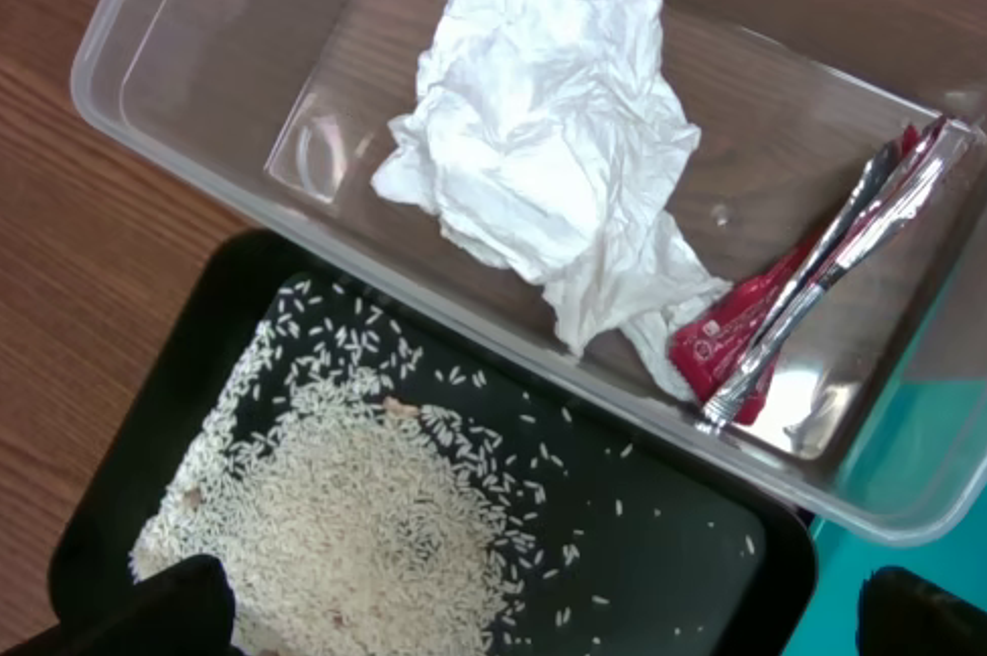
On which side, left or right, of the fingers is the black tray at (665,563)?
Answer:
Right, judging by the image.
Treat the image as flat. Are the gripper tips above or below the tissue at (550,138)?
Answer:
In the image, the gripper tips are below the tissue at (550,138).
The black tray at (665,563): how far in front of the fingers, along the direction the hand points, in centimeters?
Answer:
14.3 cm from the fingertips.
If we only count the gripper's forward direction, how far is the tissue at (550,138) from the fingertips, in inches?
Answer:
Something like 8.2 in.
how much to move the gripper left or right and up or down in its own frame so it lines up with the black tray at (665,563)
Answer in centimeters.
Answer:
Move 5.0 cm to the right and 12.8 cm down.
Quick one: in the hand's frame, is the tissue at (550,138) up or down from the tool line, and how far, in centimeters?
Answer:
The up/down offset of the tissue at (550,138) from the tool axis, in the gripper's own frame, is 3.6 cm up.
